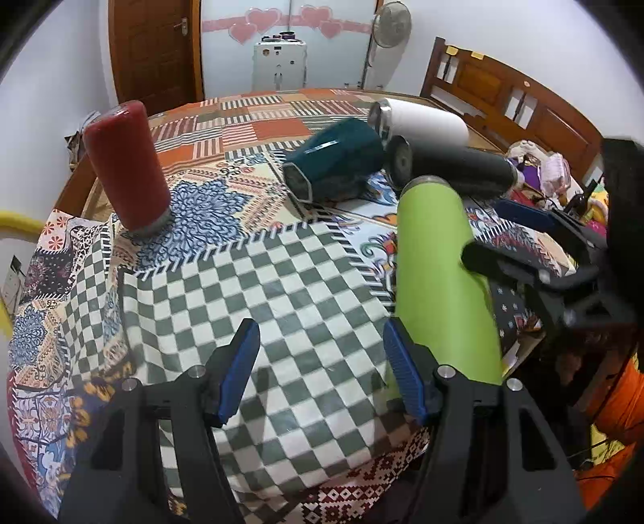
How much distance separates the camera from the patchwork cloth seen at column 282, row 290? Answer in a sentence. I'd estimate 7 in.
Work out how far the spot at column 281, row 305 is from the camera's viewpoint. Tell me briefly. 7 in.
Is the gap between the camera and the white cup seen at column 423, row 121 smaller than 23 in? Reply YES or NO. YES.
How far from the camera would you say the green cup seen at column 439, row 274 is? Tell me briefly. Maybe 5 in.
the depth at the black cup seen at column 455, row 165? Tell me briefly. Estimated at 9 in.
